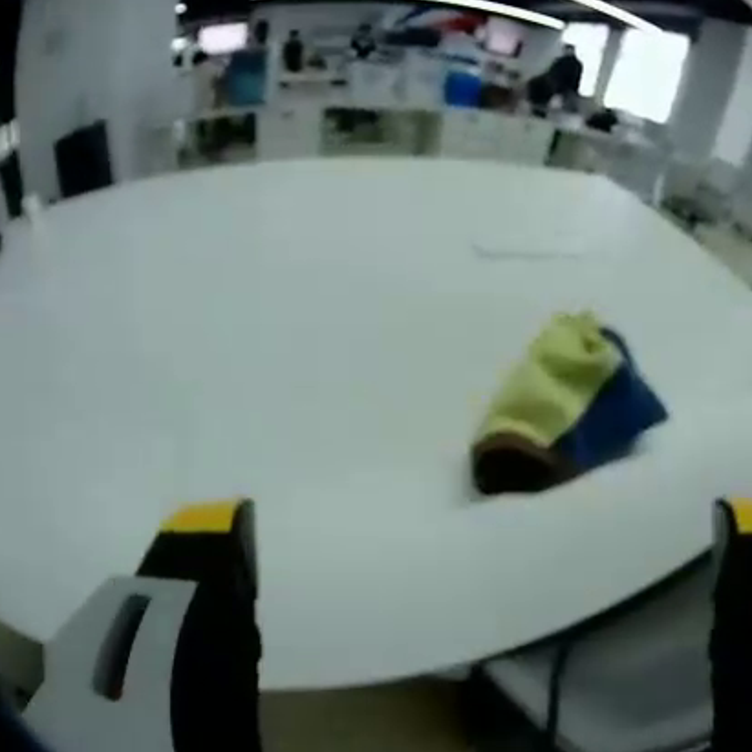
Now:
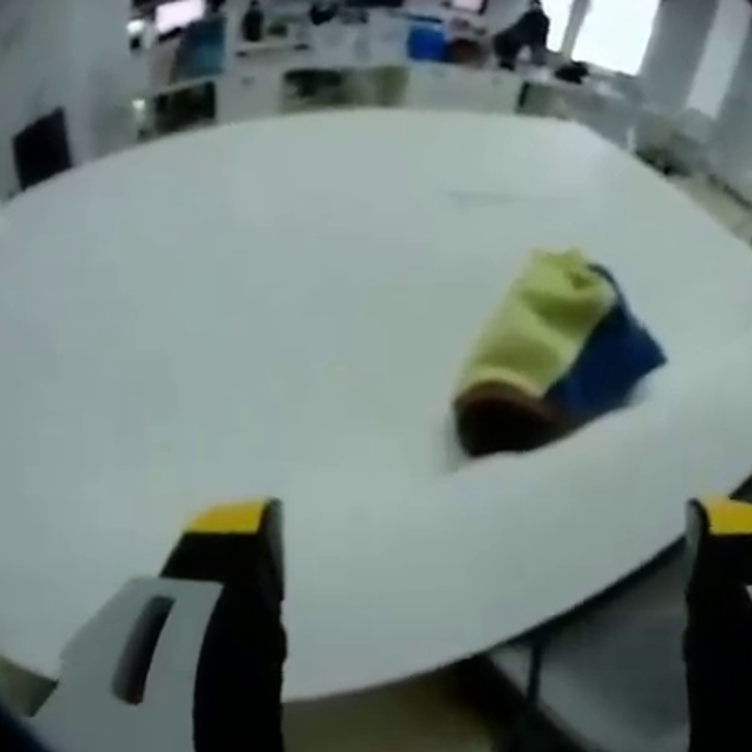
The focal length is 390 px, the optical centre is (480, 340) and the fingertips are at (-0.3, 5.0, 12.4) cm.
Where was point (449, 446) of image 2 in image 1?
[464, 484]
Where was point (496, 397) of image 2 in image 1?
[509, 446]
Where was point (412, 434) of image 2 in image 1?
[427, 472]
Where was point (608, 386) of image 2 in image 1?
[612, 440]
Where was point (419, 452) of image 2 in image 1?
[434, 488]
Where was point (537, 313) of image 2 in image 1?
[549, 373]
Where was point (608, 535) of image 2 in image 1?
[603, 568]
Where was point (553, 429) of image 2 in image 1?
[559, 475]
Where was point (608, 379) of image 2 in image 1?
[612, 433]
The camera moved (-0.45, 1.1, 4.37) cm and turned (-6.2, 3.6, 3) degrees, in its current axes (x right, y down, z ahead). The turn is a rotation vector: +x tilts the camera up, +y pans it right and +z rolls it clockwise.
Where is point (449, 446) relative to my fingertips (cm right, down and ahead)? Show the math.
Match in image 1: (464, 484)
Lens distortion: small
Without the rotation = (464, 484) rotated by (6.2, -3.6, -3) degrees = (447, 439)
Parallax in y = 439 - 446 = -7 px, too small to triangulate
Depth by eye ~ 30.9 cm
Right of the camera ~ -2.5 cm
Down from the camera ~ 8.7 cm
Offset = (right, down, depth) - fingertips = (-2.5, 8.7, 30.9) - (-0.3, 5.0, 12.4) = (-2.2, 3.7, 18.5) cm
Between the fingers? no
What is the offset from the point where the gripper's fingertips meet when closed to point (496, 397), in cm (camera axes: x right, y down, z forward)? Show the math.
Match in image 1: (509, 446)
Lens distortion: small
Without the rotation = (509, 446) rotated by (6.2, -3.6, -3) degrees = (488, 401)
Parallax in x = 488 - 496 = -8 px, too small to triangulate
Depth by eye ~ 29.1 cm
Right of the camera = (x - centre x) * depth / focal length = (496 - 480) * 29.1 / 390 = 1.2 cm
Down from the camera = (y - centre y) * depth / focal length = (397 - 340) * 29.1 / 390 = 4.3 cm
Offset = (right, down, depth) - fingertips = (1.2, 4.3, 29.1) - (-0.3, 5.0, 12.4) = (1.5, -0.7, 16.7) cm
Between the fingers? no
